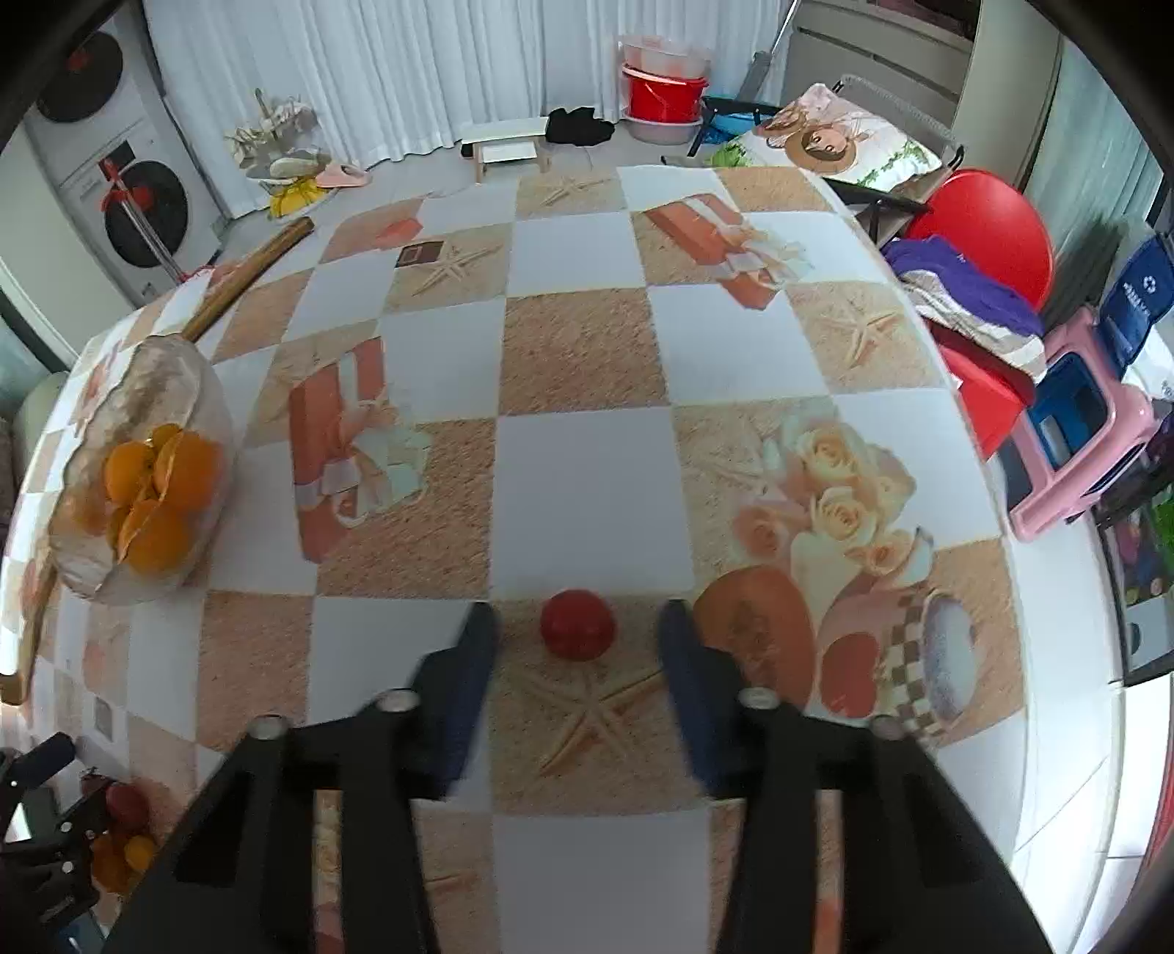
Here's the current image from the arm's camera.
camera depth of the bench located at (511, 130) (inches):
45
sensor-to-lone red tomato distance (inches):
4
